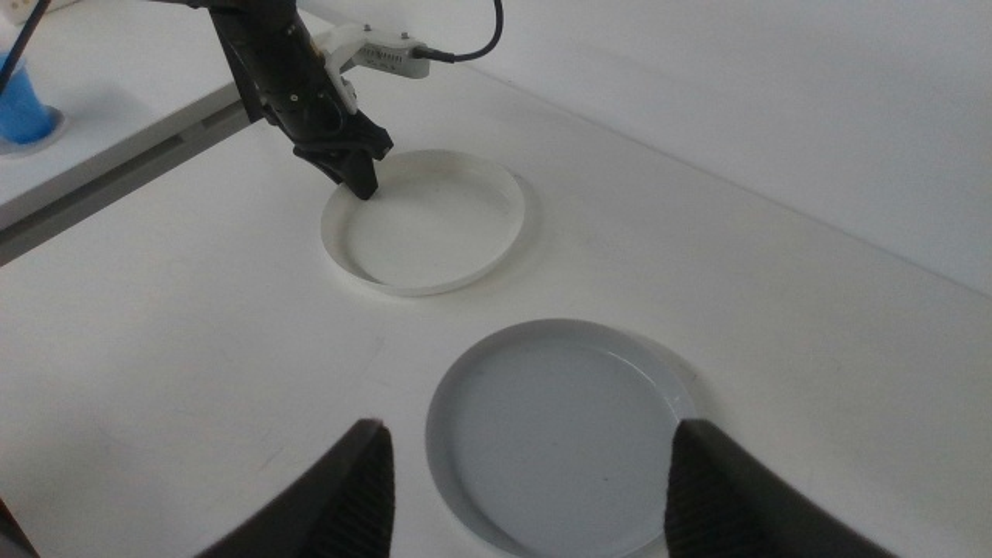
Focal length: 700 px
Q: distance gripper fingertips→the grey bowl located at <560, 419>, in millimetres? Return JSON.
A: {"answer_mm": 387}
